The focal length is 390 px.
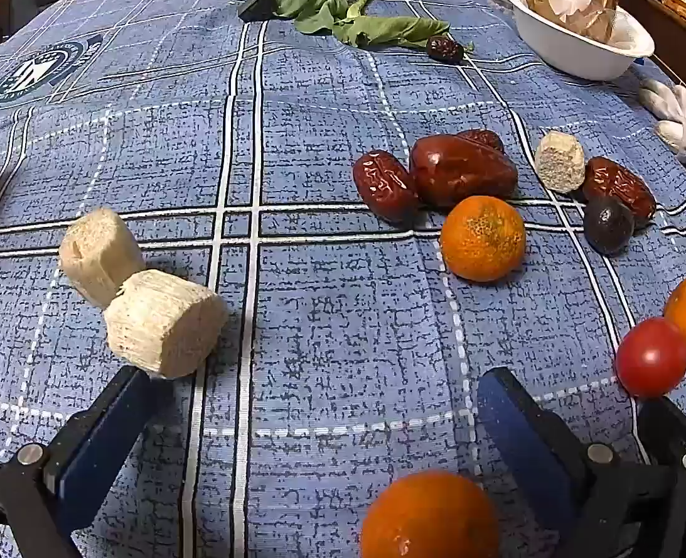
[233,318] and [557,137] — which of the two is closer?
[233,318]

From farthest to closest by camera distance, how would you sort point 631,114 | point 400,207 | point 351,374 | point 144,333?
point 631,114 > point 400,207 > point 351,374 > point 144,333

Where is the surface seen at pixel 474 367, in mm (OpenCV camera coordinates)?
(43, 29, 119)

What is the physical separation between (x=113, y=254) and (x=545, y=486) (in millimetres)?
133

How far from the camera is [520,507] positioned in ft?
0.305

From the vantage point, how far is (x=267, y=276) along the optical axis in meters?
0.135

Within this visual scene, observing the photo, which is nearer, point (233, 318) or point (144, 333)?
point (144, 333)

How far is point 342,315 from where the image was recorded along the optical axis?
128mm

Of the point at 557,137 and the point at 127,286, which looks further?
the point at 557,137

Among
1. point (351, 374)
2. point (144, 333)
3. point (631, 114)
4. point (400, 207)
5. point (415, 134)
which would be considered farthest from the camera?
point (631, 114)

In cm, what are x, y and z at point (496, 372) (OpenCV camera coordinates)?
(4.4, 2.7, 10.3)

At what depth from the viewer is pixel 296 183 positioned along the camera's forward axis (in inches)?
6.29

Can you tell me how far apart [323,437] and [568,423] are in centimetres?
8.2

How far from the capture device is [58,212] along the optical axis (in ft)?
0.477

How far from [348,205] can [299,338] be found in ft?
0.202

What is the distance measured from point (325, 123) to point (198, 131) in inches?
2.54

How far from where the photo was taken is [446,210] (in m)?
0.157

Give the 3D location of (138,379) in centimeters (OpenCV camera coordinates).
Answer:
(-5.7, 2.9, 9.5)

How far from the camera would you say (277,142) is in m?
0.171

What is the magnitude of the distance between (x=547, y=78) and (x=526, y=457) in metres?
0.264

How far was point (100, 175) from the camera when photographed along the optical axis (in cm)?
16.1

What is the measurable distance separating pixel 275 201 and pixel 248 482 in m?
0.107

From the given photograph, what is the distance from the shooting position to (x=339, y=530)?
0.090m
